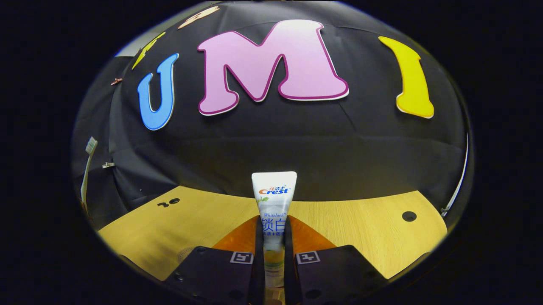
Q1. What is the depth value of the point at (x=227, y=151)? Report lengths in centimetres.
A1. 37.4

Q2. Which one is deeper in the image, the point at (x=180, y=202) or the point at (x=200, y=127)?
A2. point at (x=180, y=202)

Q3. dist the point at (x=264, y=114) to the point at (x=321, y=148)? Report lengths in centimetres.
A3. 15.7

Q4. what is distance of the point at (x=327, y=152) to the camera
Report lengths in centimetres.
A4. 30.8

